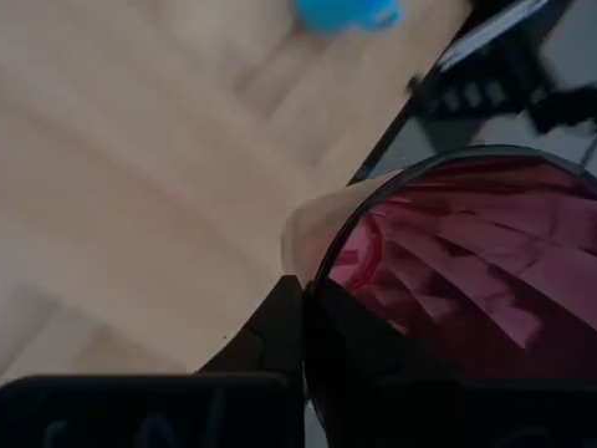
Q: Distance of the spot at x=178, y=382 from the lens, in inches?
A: roughly 1.3 in
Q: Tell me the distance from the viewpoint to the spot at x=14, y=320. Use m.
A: roughly 0.371 m
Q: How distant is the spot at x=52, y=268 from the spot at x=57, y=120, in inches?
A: roughly 5.7 in
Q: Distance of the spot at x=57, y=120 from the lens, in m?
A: roughly 0.369 m
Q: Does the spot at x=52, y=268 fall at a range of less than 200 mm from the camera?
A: no
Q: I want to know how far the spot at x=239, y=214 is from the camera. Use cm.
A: roughly 49.0 cm
